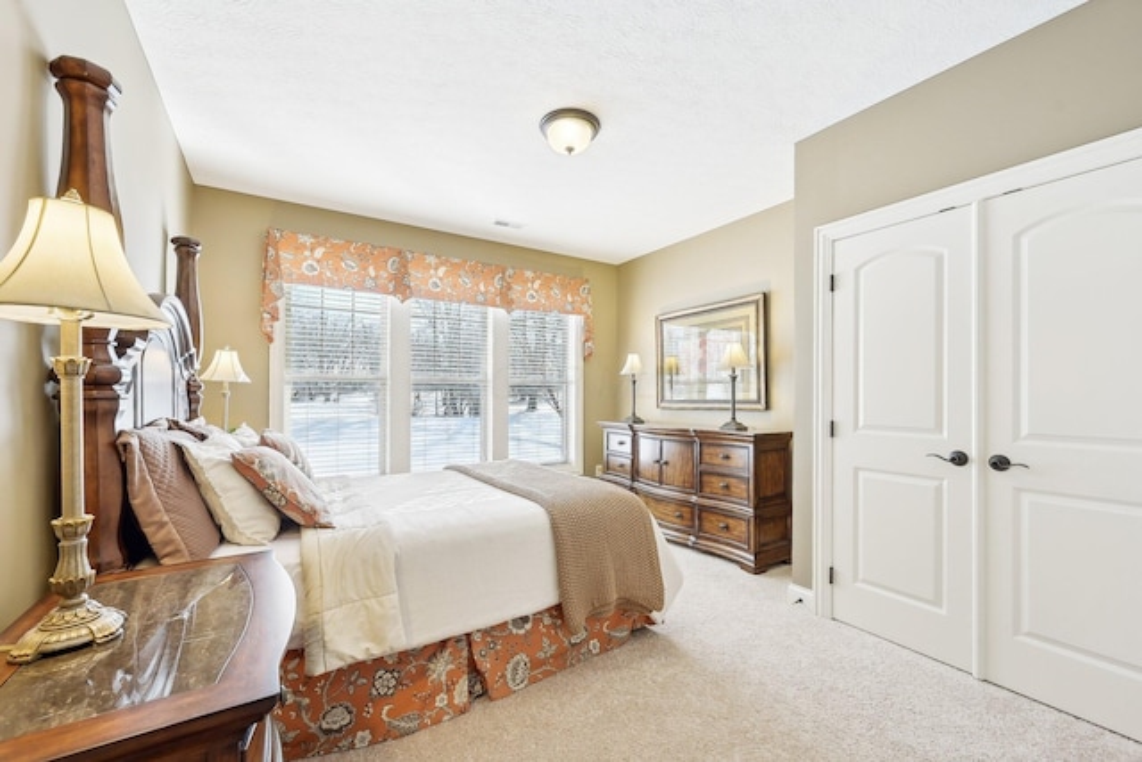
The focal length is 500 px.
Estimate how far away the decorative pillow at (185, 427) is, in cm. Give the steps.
Opposite edges: (165, 419), (211, 435)
Actual size: about 20.2 cm
Apparent size = sqrt((211 - 165)^2 + (435 - 419)^2) = 49 px
Depth = focal length * actual size / apparent size = 500 * 20.2 / 49 = 206.1 cm
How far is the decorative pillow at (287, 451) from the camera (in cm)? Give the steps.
Opposite edges: (259, 437), (314, 474)
Actual size: about 33.5 cm
Apparent size = sqrt((314 - 259)^2 + (474 - 437)^2) = 66 px
Depth = focal length * actual size / apparent size = 500 * 33.5 / 66 = 253.8 cm
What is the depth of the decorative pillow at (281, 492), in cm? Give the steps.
Opposite edges: (243, 448), (329, 527)
Actual size: about 41.4 cm
Apparent size = sqrt((329 - 243)^2 + (527 - 448)^2) = 117 px
Depth = focal length * actual size / apparent size = 500 * 41.4 / 117 = 176.9 cm
